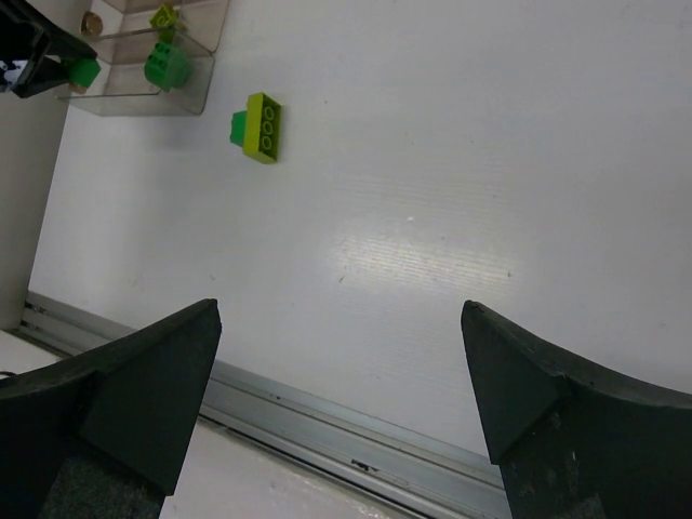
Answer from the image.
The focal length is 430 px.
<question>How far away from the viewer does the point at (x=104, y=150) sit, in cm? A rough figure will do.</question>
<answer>60 cm</answer>
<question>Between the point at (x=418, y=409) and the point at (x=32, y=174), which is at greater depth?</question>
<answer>the point at (x=32, y=174)</answer>
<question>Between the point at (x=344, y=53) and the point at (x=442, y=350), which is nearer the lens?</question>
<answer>the point at (x=442, y=350)</answer>
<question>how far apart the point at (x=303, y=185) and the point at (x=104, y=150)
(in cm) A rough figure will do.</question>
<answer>37 cm</answer>
